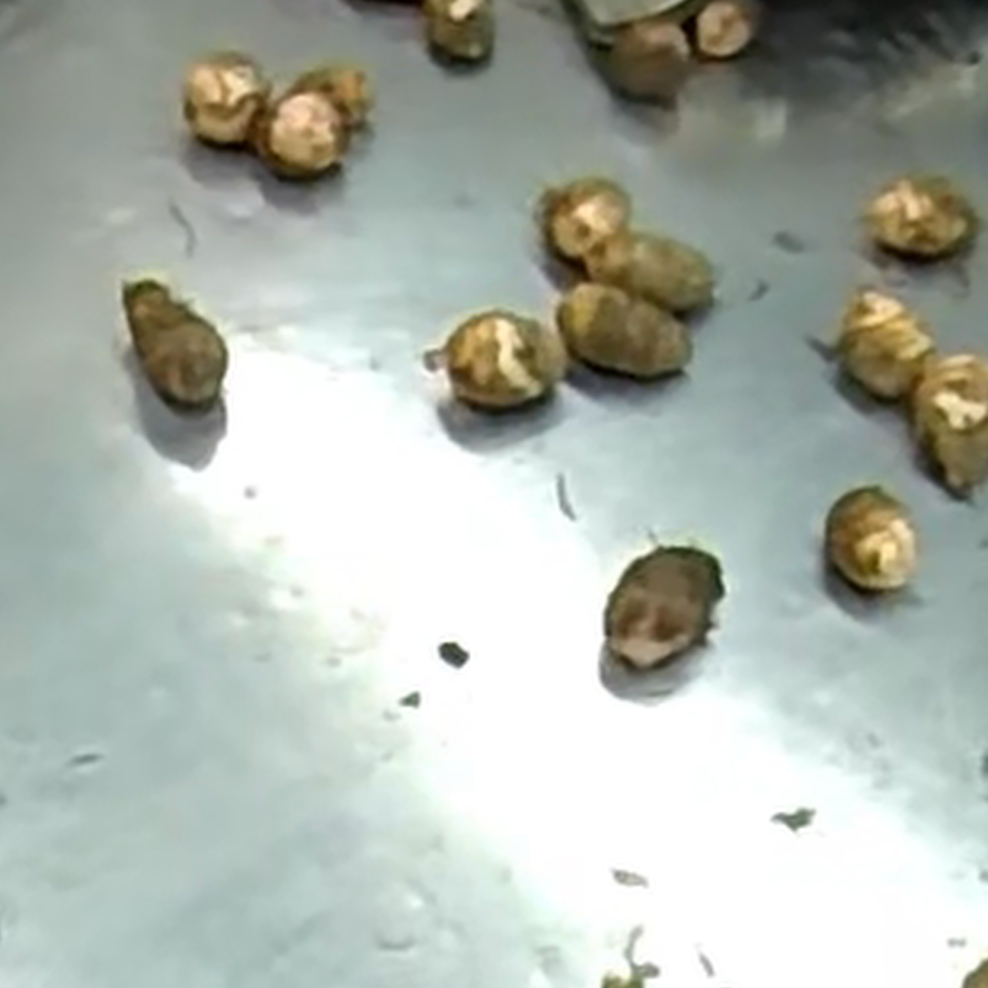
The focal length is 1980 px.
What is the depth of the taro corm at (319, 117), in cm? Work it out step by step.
Edge pixels: (257, 125), (368, 125)
Physical size ≈ 5.0 cm
Apparent size = 368 - 257 = 111 px
Distance from the camera = focal length * physical size / apparent size = 1980 * 5.0 / 111 = 89.2 cm
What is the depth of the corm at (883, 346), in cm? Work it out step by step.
Edge pixels: (904, 303), (856, 391)
Physical size ≈ 4.2 cm
Apparent size = sqrt((904 - 856)^2 + (391 - 303)^2) = 100 px
Distance from the camera = focal length * physical size / apparent size = 1980 * 4.2 / 100 = 83.2 cm
